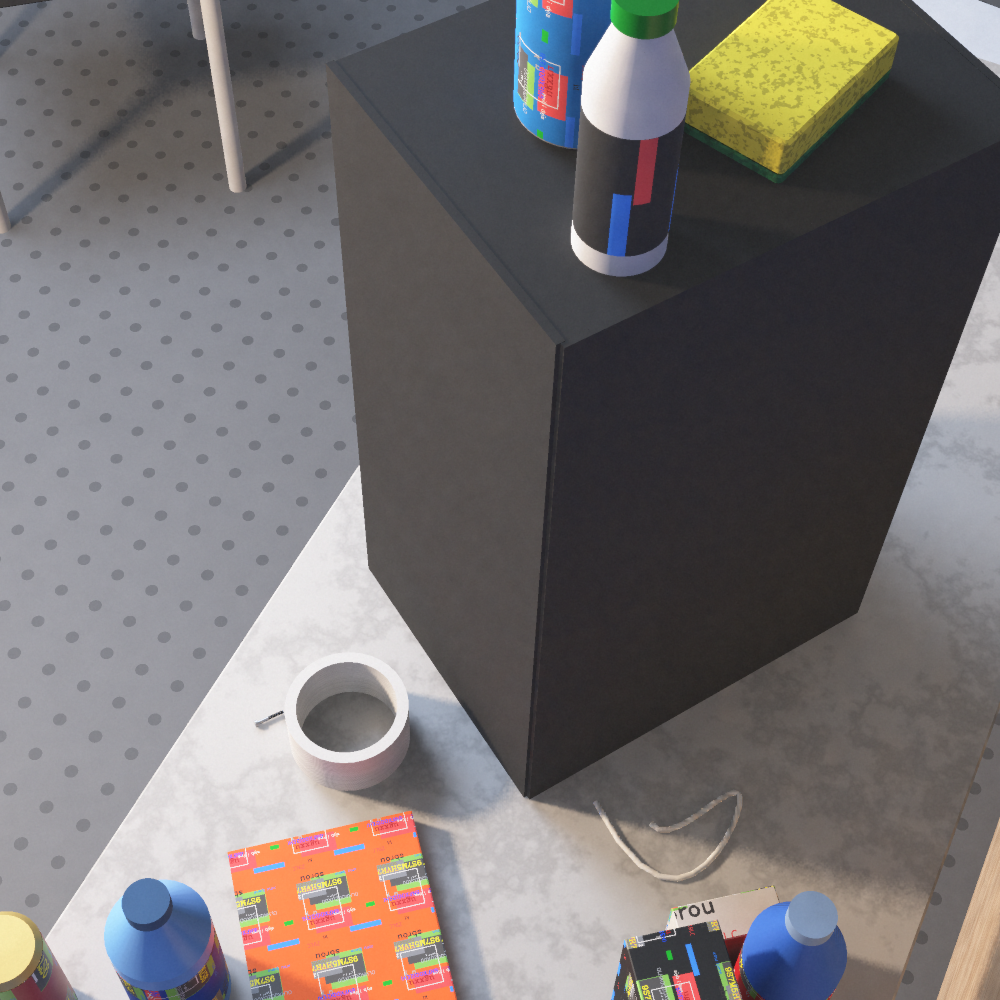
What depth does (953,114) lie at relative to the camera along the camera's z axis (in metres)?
0.949

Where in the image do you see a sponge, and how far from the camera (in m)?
(786, 82), 0.917 m

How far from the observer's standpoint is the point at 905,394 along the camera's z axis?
1.120 metres

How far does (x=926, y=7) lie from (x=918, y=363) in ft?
4.750

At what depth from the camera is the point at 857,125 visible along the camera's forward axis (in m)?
0.943

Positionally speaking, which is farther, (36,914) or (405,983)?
(36,914)

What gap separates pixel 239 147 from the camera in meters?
2.712

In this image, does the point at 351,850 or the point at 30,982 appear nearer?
the point at 30,982

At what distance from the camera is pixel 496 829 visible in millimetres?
1276

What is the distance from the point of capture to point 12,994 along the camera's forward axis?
3.536 ft

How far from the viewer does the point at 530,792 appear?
128.0cm

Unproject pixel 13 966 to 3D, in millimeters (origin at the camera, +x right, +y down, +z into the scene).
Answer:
(-306, 294, 1075)

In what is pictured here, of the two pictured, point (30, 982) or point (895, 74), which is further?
point (30, 982)

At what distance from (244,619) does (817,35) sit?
5.066ft

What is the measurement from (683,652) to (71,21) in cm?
219.7

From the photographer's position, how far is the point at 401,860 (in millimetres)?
1242

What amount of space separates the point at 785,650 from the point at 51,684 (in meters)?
1.232

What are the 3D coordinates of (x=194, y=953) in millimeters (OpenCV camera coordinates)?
(-196, 291, 1094)
